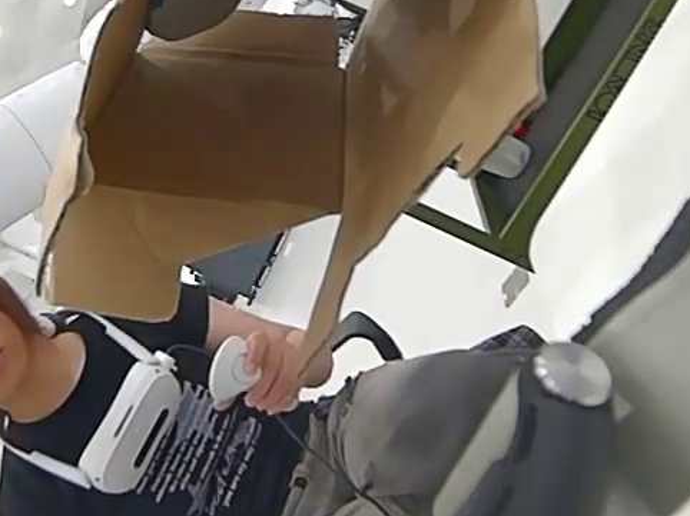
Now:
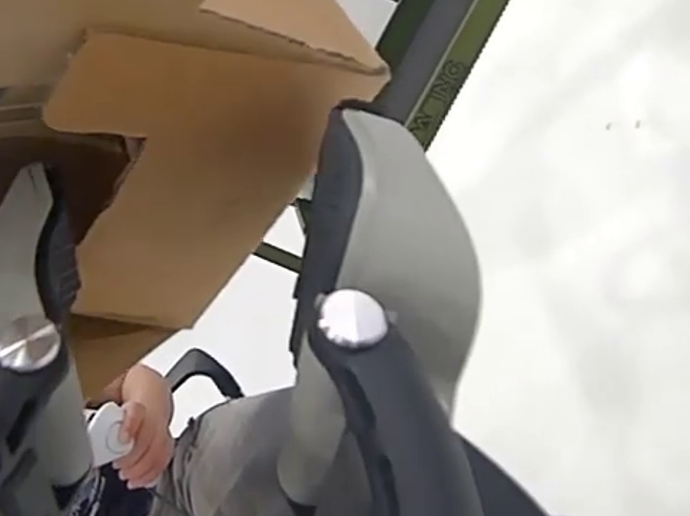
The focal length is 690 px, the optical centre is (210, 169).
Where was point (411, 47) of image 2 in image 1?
[609, 6]
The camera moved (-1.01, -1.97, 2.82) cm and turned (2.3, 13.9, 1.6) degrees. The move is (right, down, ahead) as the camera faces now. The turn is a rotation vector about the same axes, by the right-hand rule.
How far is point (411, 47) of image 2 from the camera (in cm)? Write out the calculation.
In image 1: (609, 6)
Lens distortion: too large to triangulate
Estimated depth ≈ 126.5 cm
